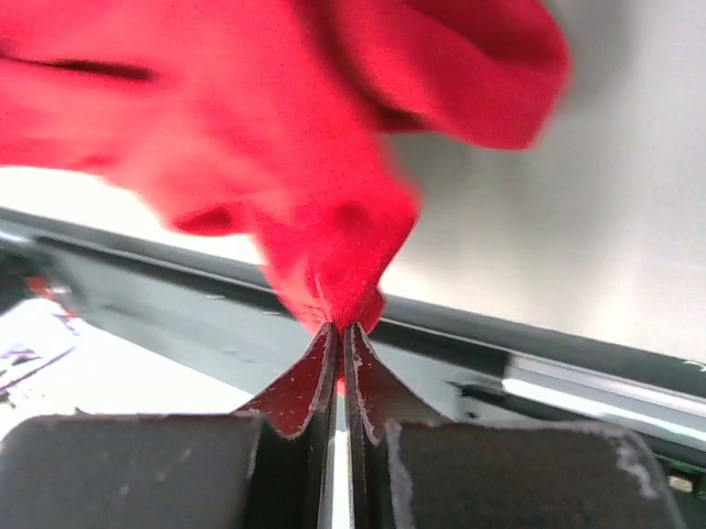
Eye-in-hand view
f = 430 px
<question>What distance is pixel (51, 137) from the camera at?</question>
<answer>26.0 cm</answer>
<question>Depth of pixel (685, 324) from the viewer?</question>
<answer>15.6 cm</answer>
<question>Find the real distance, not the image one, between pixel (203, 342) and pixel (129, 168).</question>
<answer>19.2 cm</answer>
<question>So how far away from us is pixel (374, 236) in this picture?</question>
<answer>15.4 cm</answer>
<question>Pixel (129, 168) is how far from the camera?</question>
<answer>22.6 cm</answer>
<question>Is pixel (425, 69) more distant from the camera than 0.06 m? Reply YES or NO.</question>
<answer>YES</answer>
